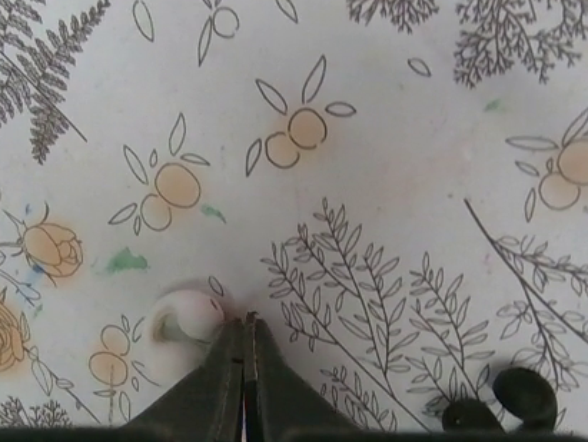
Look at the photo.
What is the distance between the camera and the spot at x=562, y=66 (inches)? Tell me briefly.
The camera sees the spot at x=562, y=66 at a depth of 4.9in.
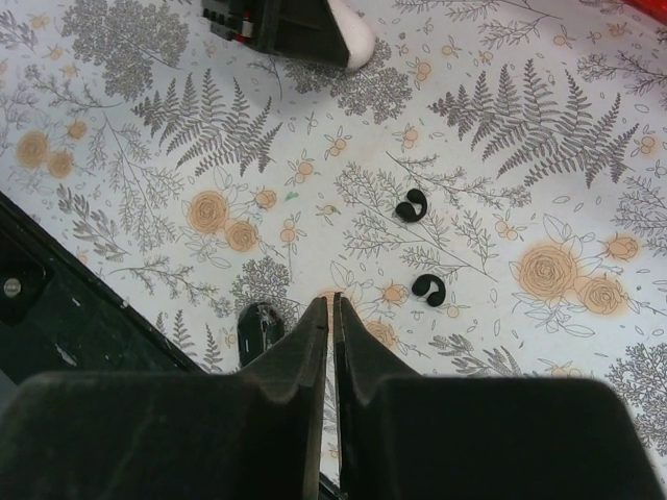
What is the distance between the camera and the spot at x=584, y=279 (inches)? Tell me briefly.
The camera sees the spot at x=584, y=279 at a depth of 12.1in.
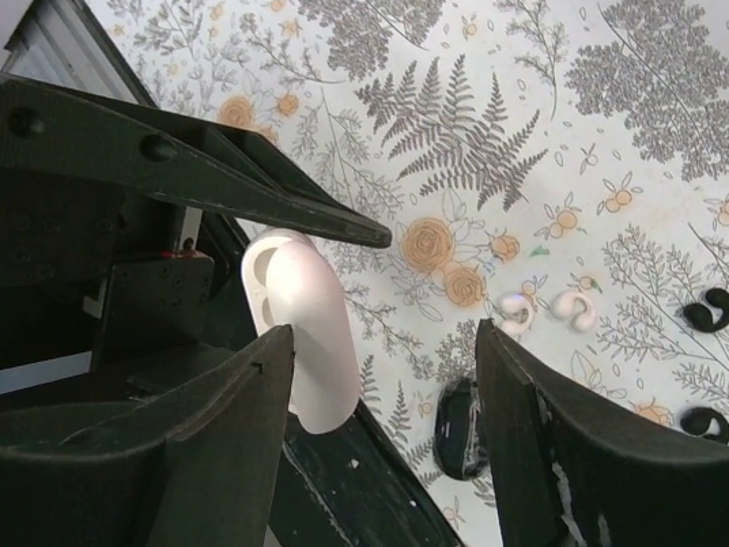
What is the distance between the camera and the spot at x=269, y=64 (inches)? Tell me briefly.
The camera sees the spot at x=269, y=64 at a depth of 18.2in.
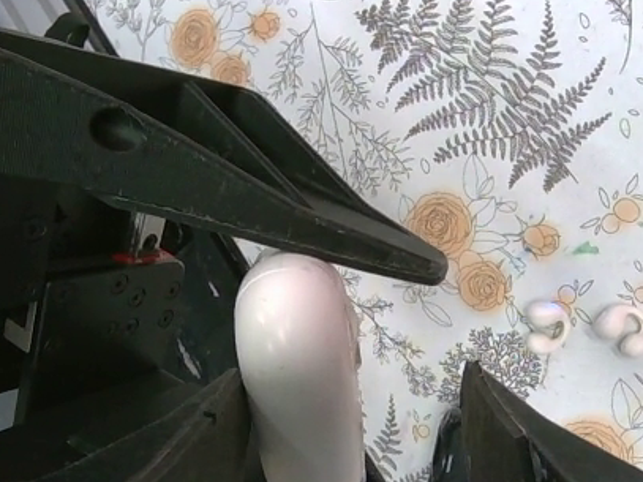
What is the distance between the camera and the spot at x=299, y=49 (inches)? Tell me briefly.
The camera sees the spot at x=299, y=49 at a depth of 15.7in.
